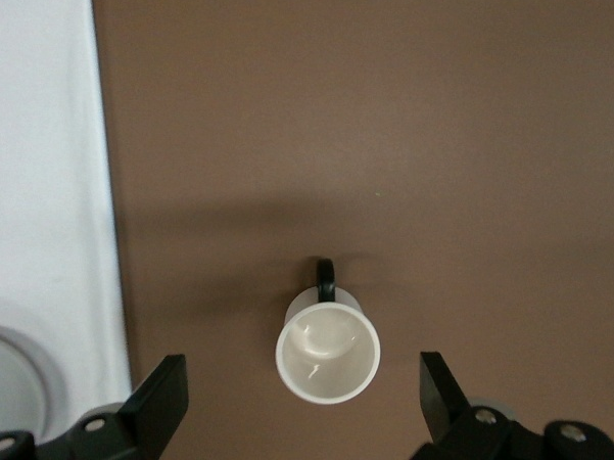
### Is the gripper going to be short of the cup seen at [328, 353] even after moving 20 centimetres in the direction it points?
yes

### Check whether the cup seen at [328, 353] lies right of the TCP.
yes

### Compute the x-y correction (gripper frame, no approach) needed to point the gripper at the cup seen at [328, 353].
1.2 centimetres right; 12.1 centimetres down

